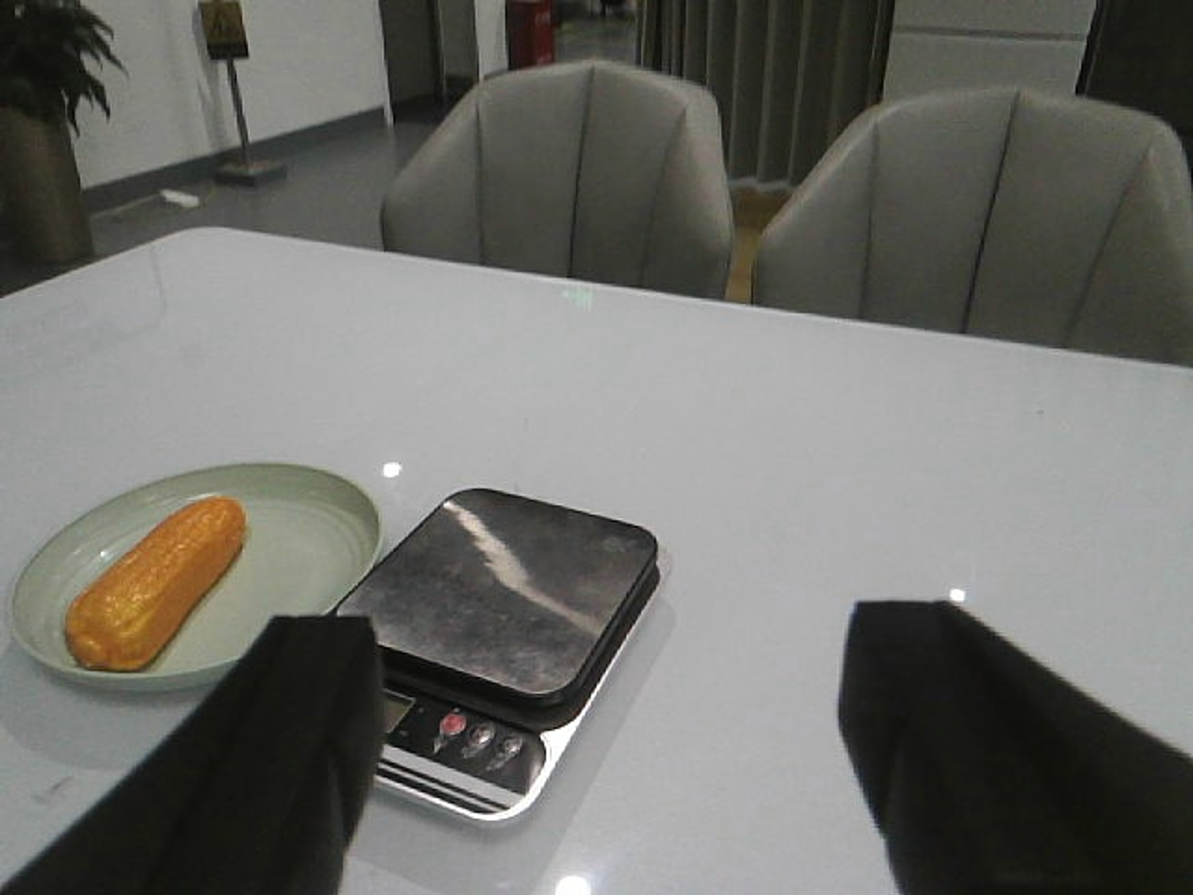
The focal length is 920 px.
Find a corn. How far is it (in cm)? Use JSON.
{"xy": [131, 614], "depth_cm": 46.6}
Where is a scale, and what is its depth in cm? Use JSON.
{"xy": [507, 605], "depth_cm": 46.5}
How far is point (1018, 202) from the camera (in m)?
1.062
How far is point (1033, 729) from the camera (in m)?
0.082
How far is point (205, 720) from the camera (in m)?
0.090
